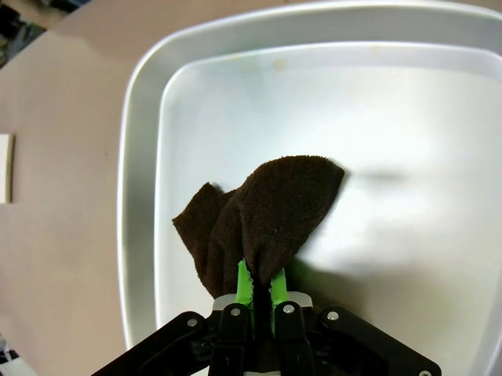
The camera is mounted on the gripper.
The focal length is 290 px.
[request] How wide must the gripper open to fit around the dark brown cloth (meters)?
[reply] approx. 0.049m
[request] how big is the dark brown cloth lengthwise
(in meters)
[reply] approx. 0.087m
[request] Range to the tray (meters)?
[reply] approx. 0.151m
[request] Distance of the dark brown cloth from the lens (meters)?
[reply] approx. 0.137m
